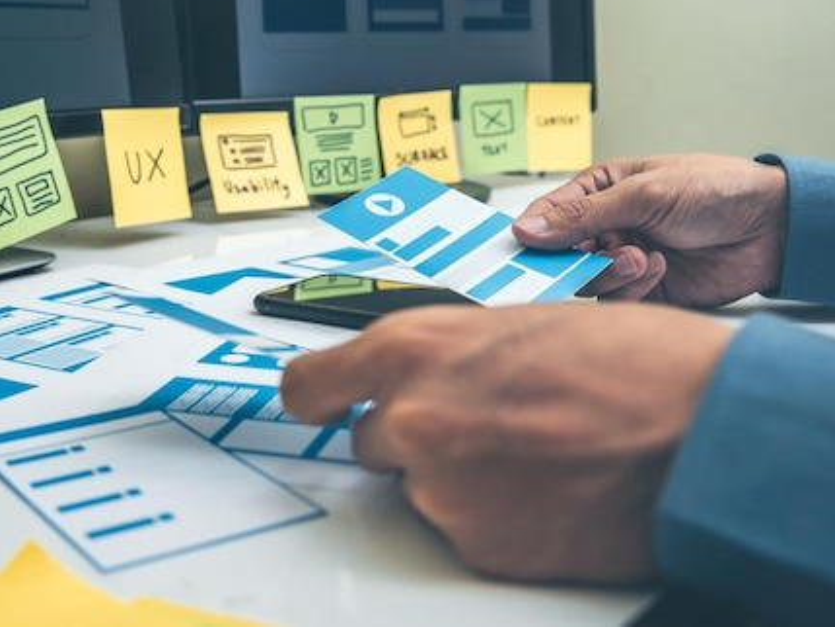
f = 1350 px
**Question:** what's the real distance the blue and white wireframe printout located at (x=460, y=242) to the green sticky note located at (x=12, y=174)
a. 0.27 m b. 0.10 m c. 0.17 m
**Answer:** a

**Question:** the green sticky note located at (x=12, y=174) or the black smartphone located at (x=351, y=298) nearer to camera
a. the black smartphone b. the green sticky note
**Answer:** a

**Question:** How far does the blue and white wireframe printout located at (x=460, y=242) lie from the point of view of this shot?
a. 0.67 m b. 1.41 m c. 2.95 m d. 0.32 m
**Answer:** a

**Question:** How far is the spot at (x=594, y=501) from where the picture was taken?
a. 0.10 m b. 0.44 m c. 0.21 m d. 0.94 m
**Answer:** b

